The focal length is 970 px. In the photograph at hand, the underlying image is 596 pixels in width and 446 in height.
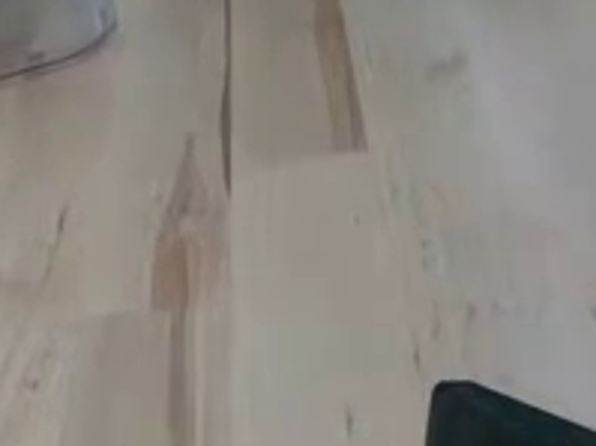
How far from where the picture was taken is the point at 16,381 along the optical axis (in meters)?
0.258

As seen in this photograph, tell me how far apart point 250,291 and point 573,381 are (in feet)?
0.276

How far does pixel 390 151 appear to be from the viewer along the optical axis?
32.3cm

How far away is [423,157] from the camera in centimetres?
31.7

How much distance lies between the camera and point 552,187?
0.298 metres

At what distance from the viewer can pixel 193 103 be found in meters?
0.361

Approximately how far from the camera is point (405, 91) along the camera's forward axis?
34.8 centimetres

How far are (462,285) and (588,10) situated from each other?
14.5cm

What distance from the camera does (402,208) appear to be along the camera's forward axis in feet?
0.979

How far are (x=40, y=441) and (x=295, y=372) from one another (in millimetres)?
67

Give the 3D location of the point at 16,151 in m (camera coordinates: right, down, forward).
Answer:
(-0.105, -0.027, 0.352)

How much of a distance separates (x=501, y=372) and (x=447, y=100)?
119 mm

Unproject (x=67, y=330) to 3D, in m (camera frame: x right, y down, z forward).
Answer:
(-0.066, 0.031, 0.273)

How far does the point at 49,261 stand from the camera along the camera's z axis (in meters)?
0.299

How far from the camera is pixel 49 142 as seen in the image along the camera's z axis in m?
0.354

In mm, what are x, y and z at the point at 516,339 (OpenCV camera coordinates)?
(50, 28, 254)
